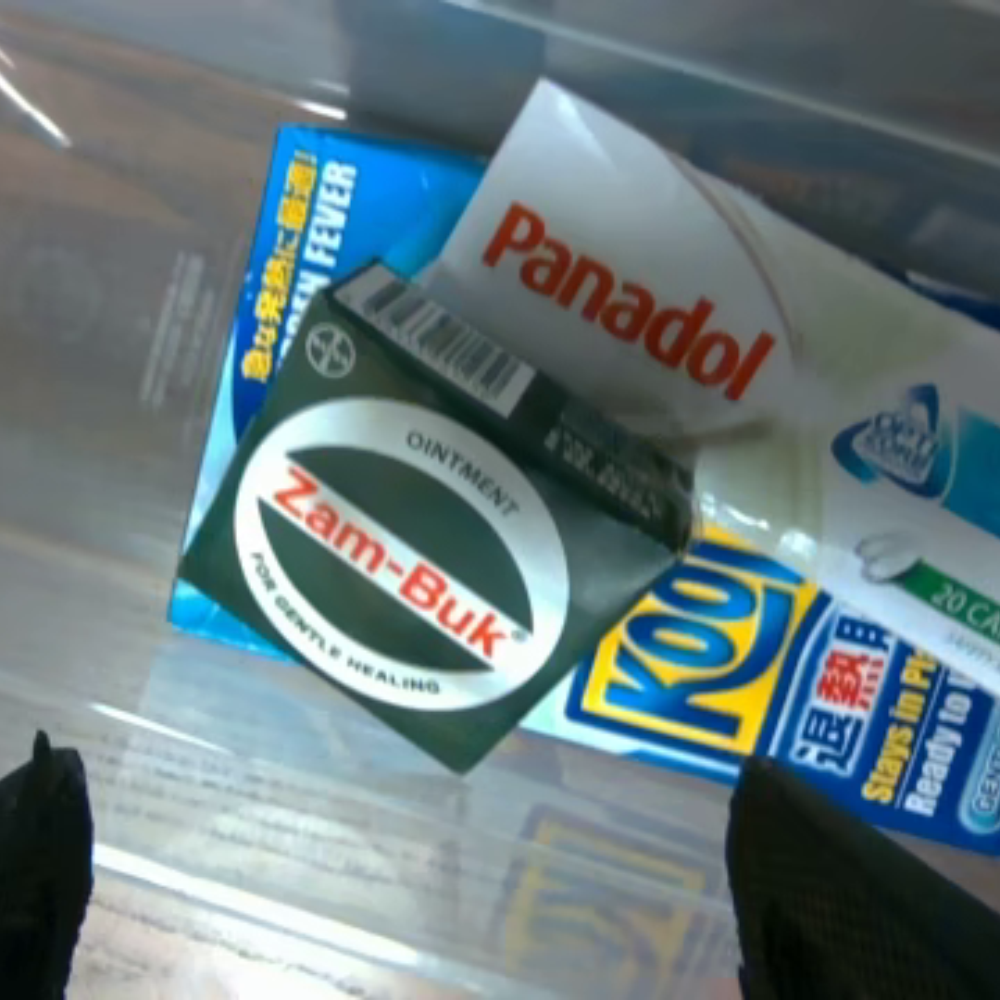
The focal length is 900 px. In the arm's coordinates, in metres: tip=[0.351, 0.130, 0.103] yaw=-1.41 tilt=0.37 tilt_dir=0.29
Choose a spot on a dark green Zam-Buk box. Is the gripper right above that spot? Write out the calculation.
Dark green Zam-Buk box: pixel (445, 526)
Going straight down, the gripper lands at: (422, 704)
Offset right in the picture ~ 0.004 m
Offset up in the picture ~ 0.029 m
Picture right, in the arm's axes = (cos(yaw), sin(yaw)) = (cos(-1.41), sin(-1.41)) = (0.160, -0.987)
Picture up, in the arm's axes = (-sin(yaw), cos(yaw)) = (0.987, 0.160)
Move = offset right * picture right + offset up * picture up = 0.004 * (0.160, -0.987) + 0.029 * (0.987, 0.160) = (0.029, 0.001) m
Target = tip + move = (0.351, 0.130) + (0.029, 0.001) = (0.380, 0.131) m
Length of the move = sqrt(0.029**2 + 0.001**2) = 0.029 m
Lined up (within 0.02 m)? 0.029 >= 0.02, so no
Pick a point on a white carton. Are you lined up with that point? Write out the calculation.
White carton: pixel (951, 473)
Going straight down, the gripper lands at: (422, 704)
Offset right in the picture ~ 0.084 m
Offset up in the picture ~ 0.036 m
Picture right, in the arm's axes = (cos(yaw), sin(yaw)) = (cos(-1.41), sin(-1.41)) = (0.160, -0.987)
Picture up, in the arm's axes = (-sin(yaw), cos(yaw)) = (0.987, 0.160)
Move = offset right * picture right + offset up * picture up = 0.084 * (0.160, -0.987) + 0.036 * (0.987, 0.160) = (0.049, -0.077) m
Target = tip + move = (0.351, 0.130) + (0.049, -0.077) = (0.400, 0.053) m
Length of the move = sqrt(0.049**2 + (-0.077)**2) = 0.091 m
Lined up (within 0.02 m)? 0.091 >= 0.02, so no
